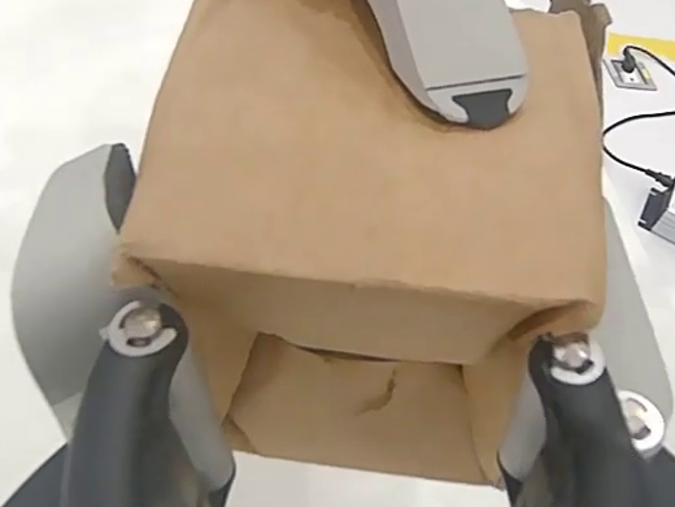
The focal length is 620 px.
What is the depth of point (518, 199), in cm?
9.8
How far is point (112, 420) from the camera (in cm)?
7.9
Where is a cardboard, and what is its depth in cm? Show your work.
Position in the image: (362, 261)
Endpoints: (130, 203), (604, 231)
Size in pixels = √((604 − 130)² + (231 − 203)²) = 475 px
Real size ≈ 7.3 cm
Depth = focal length × real size / size in pixels = 620 × 7.3 / 475 = 9.5 cm
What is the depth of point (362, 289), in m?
0.093
